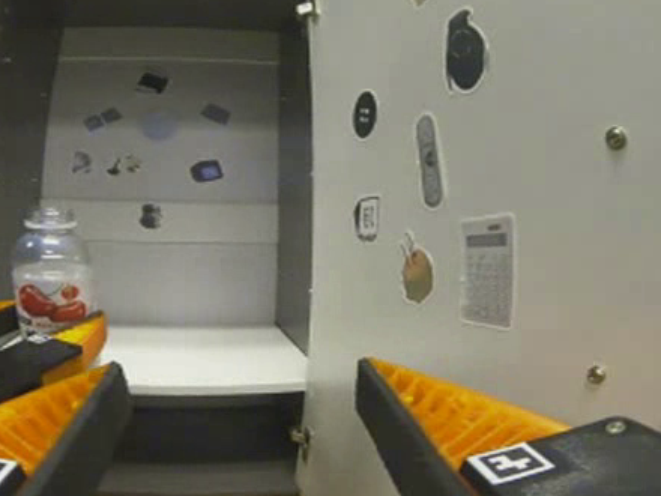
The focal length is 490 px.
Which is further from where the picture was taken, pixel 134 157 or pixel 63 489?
pixel 134 157

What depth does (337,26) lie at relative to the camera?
1.248 feet

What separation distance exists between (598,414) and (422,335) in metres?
0.132

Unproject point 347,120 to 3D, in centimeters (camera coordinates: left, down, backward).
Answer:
(-1.6, -11.5, -37.2)

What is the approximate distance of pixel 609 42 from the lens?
12.6cm

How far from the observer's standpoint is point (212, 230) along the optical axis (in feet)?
2.453

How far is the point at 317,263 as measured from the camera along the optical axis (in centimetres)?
45.6

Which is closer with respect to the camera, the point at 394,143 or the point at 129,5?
the point at 394,143

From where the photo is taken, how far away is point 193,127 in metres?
0.728

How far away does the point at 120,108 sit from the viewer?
2.251ft

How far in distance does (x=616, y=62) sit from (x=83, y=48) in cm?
79.1

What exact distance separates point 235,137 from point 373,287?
0.518 metres

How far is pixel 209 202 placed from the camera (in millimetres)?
743

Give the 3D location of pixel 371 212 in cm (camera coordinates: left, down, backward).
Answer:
(-2.9, -2.7, -33.3)

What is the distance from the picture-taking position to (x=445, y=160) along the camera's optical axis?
0.236 m

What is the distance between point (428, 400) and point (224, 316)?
67.3 cm

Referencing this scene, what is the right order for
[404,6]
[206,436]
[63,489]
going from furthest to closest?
[206,436] → [404,6] → [63,489]
